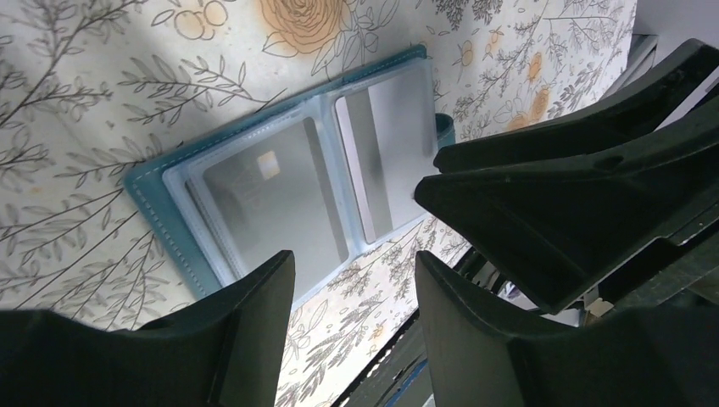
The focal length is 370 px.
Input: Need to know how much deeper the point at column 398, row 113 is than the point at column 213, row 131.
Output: Depth difference is 4.5 cm.
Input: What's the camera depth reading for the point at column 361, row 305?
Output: About 24.6 cm.
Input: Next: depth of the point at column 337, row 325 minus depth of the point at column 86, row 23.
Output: My estimate is 12.8 cm.
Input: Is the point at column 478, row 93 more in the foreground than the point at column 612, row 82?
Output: yes
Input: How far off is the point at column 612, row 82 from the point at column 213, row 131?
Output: They're about 45.1 cm apart.
